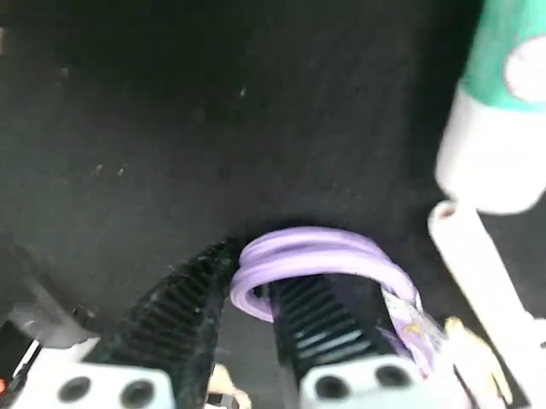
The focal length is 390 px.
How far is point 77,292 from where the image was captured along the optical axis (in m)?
0.172

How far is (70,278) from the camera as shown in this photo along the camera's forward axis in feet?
0.544

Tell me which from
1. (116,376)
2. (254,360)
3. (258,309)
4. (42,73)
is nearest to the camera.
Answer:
(116,376)

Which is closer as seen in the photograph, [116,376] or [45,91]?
[116,376]

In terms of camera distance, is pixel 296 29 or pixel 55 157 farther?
pixel 55 157

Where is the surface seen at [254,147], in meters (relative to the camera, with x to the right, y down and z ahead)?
(-0.004, -0.015, 0.107)

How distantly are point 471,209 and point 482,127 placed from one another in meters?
0.032

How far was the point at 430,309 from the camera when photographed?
140 millimetres

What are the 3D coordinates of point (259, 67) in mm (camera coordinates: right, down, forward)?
(-2, -32, 92)

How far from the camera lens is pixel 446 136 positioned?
3.45 inches

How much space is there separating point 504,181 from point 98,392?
92mm

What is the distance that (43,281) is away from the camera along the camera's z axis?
170 mm

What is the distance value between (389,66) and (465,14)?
0.017 m

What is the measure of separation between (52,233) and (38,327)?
0.271ft

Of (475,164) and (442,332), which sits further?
(442,332)

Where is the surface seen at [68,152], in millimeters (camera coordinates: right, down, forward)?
(-62, -15, 121)

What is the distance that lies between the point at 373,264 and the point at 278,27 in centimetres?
6.5

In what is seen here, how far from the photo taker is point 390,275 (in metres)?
0.109

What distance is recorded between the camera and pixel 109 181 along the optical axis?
0.407ft

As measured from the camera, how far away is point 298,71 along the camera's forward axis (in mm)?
92

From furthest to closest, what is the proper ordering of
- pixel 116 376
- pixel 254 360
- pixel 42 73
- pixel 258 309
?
pixel 254 360, pixel 258 309, pixel 42 73, pixel 116 376

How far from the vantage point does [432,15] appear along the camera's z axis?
8.0cm
